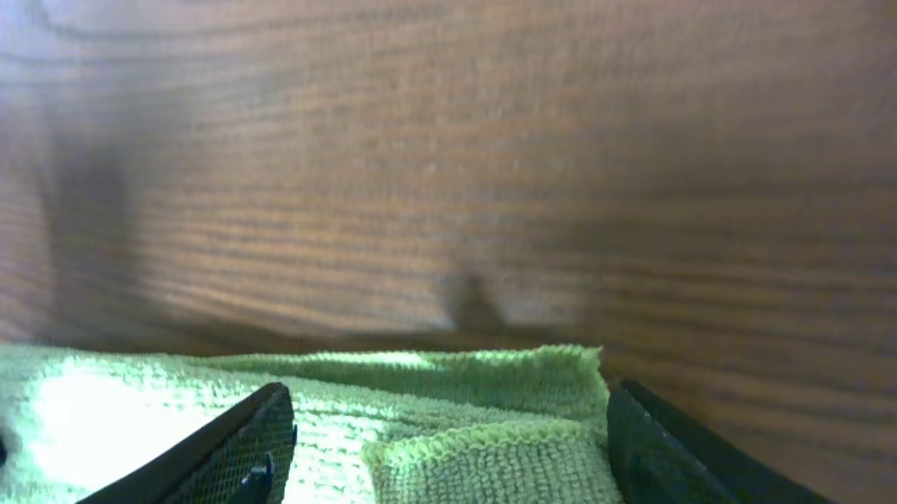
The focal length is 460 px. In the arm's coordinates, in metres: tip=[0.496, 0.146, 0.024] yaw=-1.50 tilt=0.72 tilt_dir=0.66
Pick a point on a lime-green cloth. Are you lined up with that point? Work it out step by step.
Lime-green cloth: at (422, 455)
Going straight down, the gripper lands at: (491, 396)
Offset right in the image ≈ -0.008 m
Offset up in the image ≈ -0.010 m
Image right, in the arm's axes = (cos(yaw), sin(yaw)) = (cos(-1.50), sin(-1.50)) = (0.071, -0.997)
Image up, in the arm's axes = (-sin(yaw), cos(yaw)) = (0.997, 0.071)
Move = offset right × image right + offset up × image up = -0.008 × (0.071, -0.997) + (-0.010) × (0.997, 0.071) = (-0.011, 0.007) m
Target = tip + move = (0.496, 0.146) + (-0.011, 0.007) = (0.485, 0.153) m
Distance to move = √((-0.011)² + 0.007²) = 0.013 m
Lined up (within 0.02 m)? 0.013 < 0.02, so yes
